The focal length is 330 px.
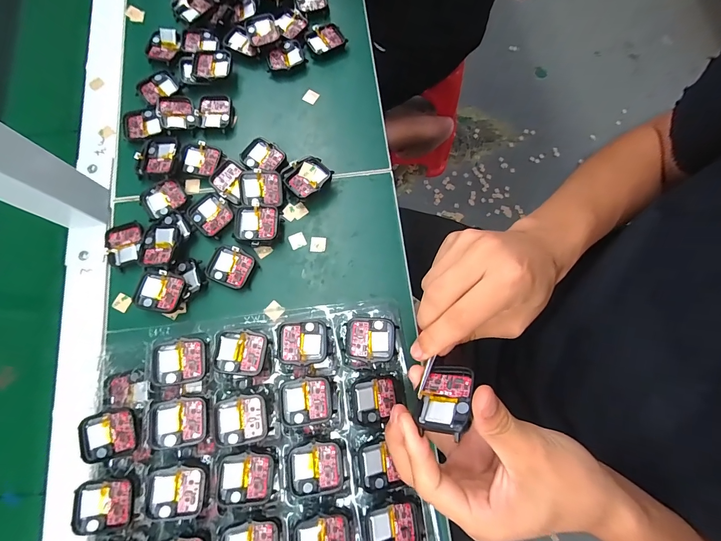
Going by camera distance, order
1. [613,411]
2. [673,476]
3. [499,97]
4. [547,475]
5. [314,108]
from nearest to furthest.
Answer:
[547,475] < [673,476] < [613,411] < [314,108] < [499,97]

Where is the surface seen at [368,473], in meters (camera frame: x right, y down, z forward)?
(0.006, 0.165, 0.266)

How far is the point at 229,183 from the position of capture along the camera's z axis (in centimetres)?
34.3

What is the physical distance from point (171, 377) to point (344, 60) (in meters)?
0.390

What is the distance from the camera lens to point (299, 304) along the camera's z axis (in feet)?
1.065

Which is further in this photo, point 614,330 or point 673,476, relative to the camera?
point 614,330

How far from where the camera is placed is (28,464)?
0.971 feet

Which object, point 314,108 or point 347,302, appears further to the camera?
point 314,108

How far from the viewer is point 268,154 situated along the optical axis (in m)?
0.351

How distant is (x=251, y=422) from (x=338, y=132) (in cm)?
30.8

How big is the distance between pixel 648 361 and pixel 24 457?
0.566 metres

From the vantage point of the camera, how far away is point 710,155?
0.253 meters

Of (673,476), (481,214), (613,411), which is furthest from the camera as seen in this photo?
(481,214)

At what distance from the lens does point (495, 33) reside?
117.0cm

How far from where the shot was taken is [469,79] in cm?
126.6

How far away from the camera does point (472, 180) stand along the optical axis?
117.0 cm

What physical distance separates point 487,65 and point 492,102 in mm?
133

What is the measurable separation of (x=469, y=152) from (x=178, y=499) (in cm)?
126.0

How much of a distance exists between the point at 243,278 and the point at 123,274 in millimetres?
123

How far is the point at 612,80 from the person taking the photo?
4.256 ft

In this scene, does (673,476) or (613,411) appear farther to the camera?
(613,411)

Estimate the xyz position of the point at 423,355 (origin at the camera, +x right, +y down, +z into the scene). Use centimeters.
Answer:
(4.4, 5.9, 22.5)

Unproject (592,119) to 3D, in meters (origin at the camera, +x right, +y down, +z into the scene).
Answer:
(0.914, -0.596, 1.290)
